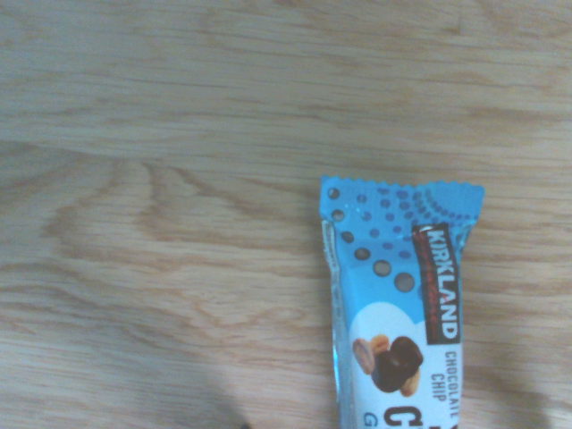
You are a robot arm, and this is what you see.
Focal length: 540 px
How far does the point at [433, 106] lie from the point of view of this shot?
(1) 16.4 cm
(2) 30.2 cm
1
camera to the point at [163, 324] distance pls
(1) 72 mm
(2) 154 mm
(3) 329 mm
2
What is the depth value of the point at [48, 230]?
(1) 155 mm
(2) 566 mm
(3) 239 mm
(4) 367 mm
1
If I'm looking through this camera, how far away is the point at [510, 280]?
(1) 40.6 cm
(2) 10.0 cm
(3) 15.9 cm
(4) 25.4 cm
3
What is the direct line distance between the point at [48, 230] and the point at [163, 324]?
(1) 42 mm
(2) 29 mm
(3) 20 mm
1
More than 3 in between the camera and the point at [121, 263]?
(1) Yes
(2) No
1
